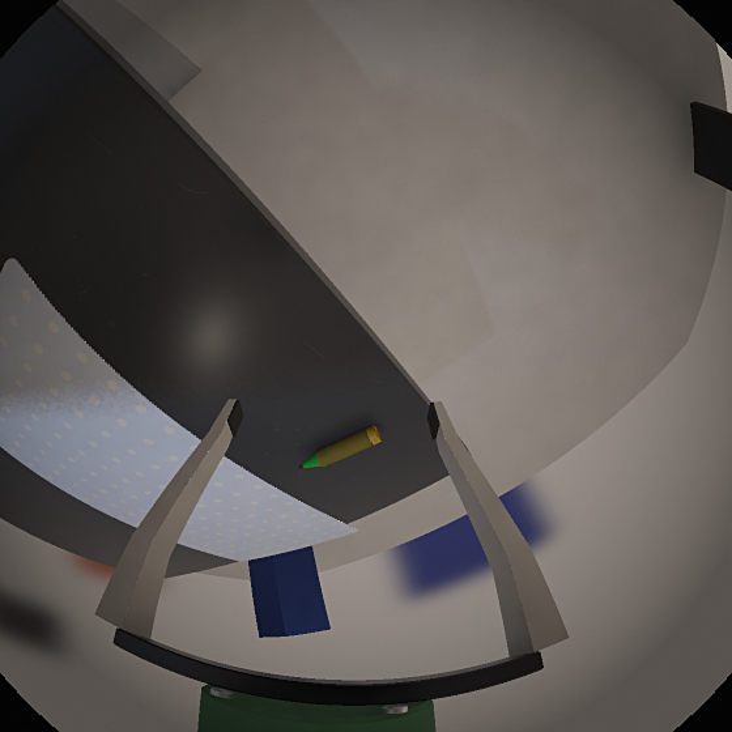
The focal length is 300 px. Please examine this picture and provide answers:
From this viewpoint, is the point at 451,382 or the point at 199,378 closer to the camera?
the point at 199,378

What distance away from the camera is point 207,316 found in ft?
0.536

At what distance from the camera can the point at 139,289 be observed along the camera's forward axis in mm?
137

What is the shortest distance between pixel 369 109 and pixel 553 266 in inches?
45.27

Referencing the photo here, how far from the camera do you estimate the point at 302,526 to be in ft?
1.378

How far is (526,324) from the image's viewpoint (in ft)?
4.886

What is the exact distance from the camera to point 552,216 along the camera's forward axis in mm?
1060

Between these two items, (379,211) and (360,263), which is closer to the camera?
(379,211)

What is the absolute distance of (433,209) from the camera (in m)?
0.958

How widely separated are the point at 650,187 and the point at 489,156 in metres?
1.372

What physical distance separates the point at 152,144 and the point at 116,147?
22 millimetres

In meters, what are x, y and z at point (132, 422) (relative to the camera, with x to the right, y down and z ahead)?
(-0.201, 0.049, 0.198)

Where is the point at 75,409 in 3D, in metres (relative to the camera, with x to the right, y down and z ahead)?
(-0.255, 0.038, 0.170)

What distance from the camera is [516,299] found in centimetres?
134.9

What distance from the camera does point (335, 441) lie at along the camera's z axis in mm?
280

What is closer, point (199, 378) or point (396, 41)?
point (199, 378)

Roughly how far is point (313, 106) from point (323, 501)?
3.258 feet
